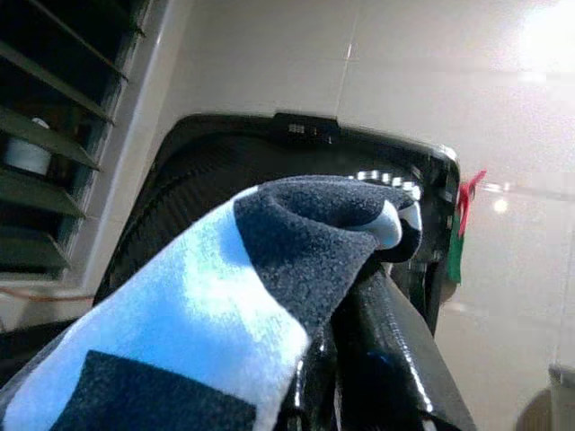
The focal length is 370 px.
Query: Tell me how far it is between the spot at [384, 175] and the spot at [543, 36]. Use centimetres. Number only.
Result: 71.1
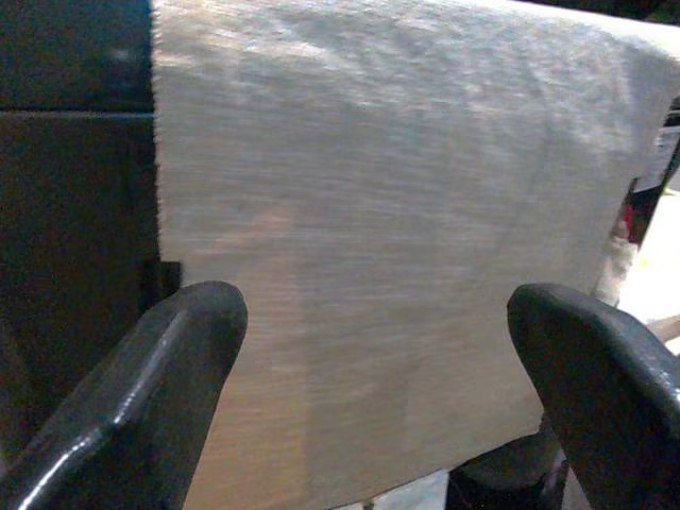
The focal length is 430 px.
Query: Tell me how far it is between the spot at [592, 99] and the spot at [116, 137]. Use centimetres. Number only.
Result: 25.6
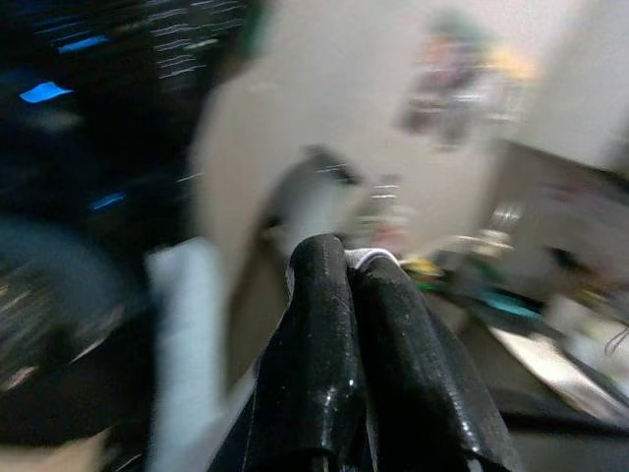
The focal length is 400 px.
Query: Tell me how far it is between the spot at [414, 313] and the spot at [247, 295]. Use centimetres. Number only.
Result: 75.5
